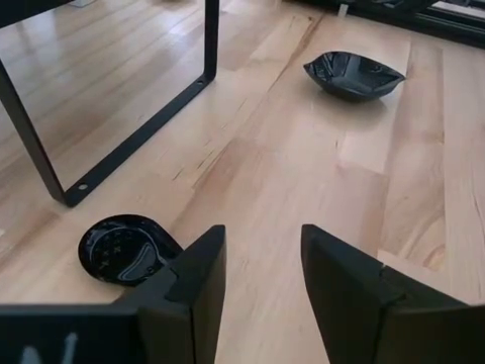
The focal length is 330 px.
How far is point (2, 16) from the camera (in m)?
0.140
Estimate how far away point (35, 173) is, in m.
0.252
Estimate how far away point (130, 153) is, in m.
0.276
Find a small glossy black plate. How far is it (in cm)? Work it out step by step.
Pixel: (353, 77)
Edges: (308, 63), (391, 90)
Apparent size = √((391 − 308)² + (90 − 63)²) = 87 px
True size ≈ 9.3 cm
Distance = focal length × true size ÷ apparent size = 330 × 9.3 ÷ 87 = 35.3 cm
